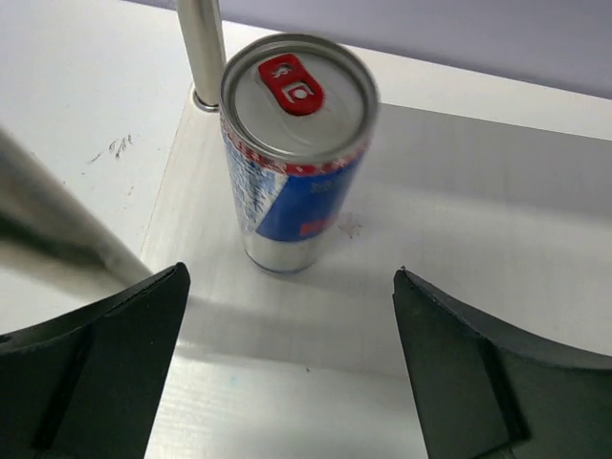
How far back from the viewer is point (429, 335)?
107 mm

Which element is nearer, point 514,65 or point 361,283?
point 361,283

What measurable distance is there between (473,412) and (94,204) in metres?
0.316

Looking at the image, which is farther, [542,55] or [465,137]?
[542,55]

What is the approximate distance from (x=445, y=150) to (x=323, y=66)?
18.5cm

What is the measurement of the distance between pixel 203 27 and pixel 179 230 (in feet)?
0.401

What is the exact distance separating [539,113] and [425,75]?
0.126 m

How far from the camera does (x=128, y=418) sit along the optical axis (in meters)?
0.100

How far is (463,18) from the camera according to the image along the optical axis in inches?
13.71

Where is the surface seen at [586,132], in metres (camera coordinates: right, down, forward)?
(0.291, -0.103, 0.382)

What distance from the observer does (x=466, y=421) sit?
0.274ft

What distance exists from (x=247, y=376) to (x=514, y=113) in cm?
36.2

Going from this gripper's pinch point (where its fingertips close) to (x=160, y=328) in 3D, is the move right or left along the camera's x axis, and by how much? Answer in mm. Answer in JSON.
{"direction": "left", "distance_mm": 41}

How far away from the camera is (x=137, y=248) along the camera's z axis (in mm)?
298

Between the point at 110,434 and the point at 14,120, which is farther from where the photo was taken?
the point at 14,120

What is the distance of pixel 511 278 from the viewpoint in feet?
0.814

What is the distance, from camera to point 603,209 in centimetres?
27.5

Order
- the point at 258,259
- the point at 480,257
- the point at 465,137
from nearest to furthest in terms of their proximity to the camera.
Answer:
the point at 258,259 → the point at 480,257 → the point at 465,137

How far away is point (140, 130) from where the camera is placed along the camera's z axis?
33.7 cm

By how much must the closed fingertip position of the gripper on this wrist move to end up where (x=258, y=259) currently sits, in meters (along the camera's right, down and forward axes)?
(-0.021, -0.002, 0.069)

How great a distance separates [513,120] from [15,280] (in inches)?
18.40

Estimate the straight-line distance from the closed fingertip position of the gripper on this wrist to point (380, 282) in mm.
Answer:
105

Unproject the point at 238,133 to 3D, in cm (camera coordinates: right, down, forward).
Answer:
(-2.0, -3.0, 11.5)

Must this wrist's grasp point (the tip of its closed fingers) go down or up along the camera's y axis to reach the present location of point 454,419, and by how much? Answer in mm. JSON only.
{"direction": "down", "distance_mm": 28}

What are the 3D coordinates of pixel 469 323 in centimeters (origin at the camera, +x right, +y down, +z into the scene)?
(4.0, 2.2, 8.9)

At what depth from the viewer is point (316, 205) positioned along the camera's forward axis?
0.140 meters

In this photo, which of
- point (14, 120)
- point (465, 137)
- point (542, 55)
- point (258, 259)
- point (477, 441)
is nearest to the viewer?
point (477, 441)
